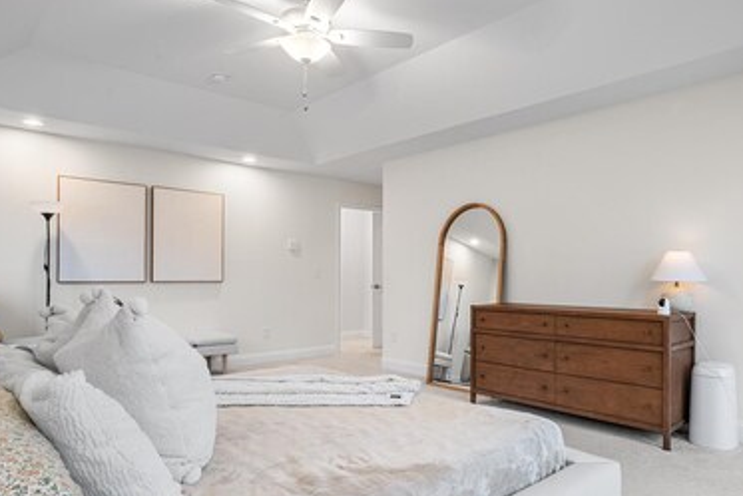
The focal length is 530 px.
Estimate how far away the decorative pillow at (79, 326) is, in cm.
177.9
